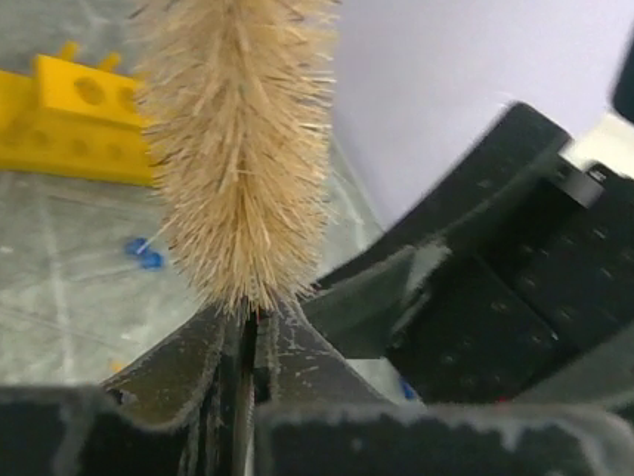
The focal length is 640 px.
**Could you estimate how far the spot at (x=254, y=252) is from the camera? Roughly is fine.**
11 centimeters or so.

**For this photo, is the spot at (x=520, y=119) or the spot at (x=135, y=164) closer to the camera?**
The spot at (x=520, y=119) is closer.

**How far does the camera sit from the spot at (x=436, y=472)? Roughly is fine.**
The depth is 3 centimeters.

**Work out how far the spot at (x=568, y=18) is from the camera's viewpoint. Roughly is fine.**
The depth is 66 centimeters.

